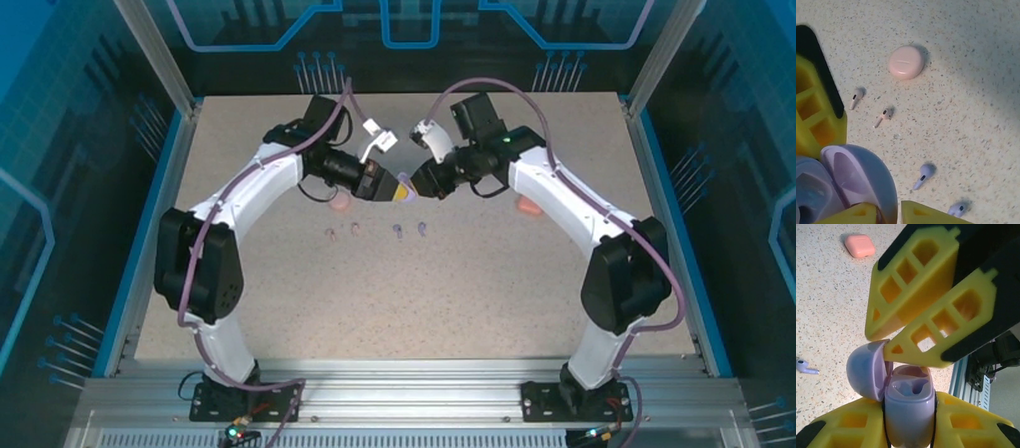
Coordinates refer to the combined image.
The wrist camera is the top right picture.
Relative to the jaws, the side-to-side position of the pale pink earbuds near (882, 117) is 0.3 inches left.
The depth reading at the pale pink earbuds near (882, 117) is 12.2 inches.
